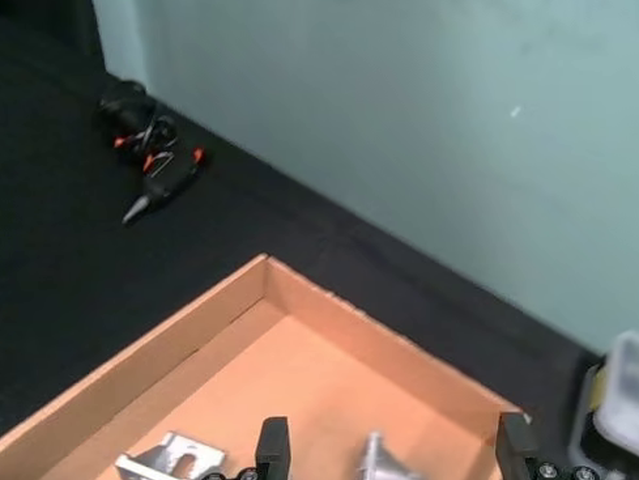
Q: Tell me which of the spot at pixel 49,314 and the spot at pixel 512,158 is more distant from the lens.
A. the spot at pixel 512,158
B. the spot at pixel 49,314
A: A.
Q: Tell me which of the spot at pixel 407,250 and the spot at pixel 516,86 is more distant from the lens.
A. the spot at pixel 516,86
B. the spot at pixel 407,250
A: A.
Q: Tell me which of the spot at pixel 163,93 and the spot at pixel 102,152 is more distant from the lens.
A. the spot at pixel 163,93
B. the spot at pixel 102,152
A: A.
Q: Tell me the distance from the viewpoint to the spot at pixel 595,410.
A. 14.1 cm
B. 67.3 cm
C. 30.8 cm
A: C.
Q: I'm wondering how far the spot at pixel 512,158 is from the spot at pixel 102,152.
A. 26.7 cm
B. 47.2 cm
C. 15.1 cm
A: B.
